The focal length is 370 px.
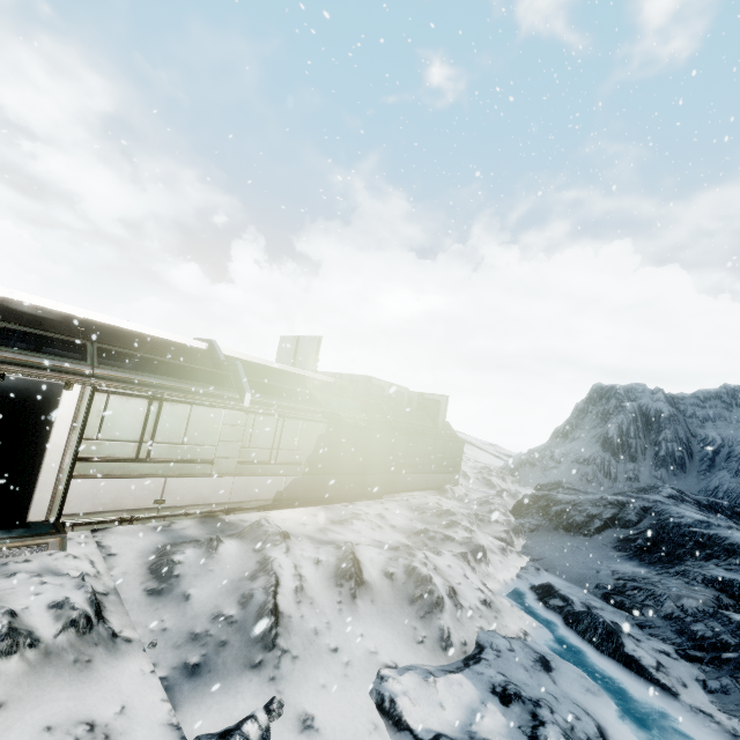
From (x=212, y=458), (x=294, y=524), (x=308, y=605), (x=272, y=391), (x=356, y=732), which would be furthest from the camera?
(x=272, y=391)

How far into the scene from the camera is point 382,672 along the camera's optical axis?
609 cm

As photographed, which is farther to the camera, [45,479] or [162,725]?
[45,479]

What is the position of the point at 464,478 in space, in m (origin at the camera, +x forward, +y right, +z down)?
(24.41, 6.22, 7.13)

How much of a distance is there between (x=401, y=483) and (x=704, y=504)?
17274mm

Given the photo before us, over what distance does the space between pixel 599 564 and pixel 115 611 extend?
14.6 metres

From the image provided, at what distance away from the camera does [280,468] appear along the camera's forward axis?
444 inches

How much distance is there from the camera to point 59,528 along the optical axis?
6.95m

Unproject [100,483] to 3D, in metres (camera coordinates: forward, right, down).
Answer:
(7.71, -5.63, 2.37)

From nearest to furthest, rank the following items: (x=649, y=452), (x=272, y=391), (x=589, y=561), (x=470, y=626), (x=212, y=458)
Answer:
(x=470, y=626) < (x=212, y=458) < (x=589, y=561) < (x=272, y=391) < (x=649, y=452)

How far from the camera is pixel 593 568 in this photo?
42.4ft

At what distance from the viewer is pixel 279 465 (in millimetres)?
11234

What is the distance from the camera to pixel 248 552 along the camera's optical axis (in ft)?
25.2

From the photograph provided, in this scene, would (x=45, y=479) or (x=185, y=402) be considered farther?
(x=185, y=402)

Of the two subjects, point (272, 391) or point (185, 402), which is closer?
point (185, 402)

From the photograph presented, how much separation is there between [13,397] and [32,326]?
2.47m

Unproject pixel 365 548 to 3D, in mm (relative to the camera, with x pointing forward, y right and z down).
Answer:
(9289, -102, 4485)

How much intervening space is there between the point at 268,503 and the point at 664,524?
14869 millimetres

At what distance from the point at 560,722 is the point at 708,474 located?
2967cm

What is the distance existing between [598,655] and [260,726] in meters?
7.58

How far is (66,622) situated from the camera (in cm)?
477

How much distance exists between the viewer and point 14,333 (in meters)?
10.7

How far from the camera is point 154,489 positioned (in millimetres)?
8531
